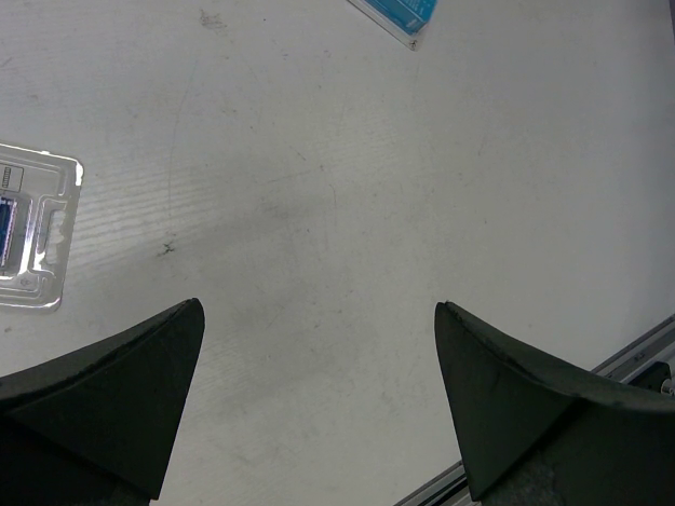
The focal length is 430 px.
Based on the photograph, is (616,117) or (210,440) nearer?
(210,440)

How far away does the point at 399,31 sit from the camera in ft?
1.254

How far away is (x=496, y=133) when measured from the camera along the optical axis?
1.435 ft

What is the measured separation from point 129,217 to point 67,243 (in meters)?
0.041

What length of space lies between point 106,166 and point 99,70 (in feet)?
0.209

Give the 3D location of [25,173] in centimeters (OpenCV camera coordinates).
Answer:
(-19.5, -5.0, 26.2)

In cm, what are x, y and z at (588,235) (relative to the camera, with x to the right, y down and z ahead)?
(29.8, -2.1, 50.4)

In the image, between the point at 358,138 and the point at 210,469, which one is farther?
the point at 358,138

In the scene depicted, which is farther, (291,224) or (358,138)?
(358,138)

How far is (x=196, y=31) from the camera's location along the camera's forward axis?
0.307 meters

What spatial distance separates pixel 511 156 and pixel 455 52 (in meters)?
0.121

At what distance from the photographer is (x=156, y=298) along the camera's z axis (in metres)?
0.298

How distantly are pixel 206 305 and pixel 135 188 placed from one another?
9.7cm

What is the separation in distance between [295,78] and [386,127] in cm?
9.0

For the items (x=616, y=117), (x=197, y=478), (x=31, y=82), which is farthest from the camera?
(x=616, y=117)

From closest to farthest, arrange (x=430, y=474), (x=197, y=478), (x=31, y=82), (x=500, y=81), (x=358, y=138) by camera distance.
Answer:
(x=31, y=82)
(x=197, y=478)
(x=358, y=138)
(x=430, y=474)
(x=500, y=81)

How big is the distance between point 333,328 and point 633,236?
436mm

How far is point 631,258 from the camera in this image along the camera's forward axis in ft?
1.782

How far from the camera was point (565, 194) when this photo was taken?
1.591 ft

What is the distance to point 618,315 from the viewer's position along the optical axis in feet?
1.751

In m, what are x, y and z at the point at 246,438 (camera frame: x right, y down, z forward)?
(-0.071, 0.145, 0.327)

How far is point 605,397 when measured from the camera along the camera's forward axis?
0.221 ft

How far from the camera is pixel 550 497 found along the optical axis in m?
0.072
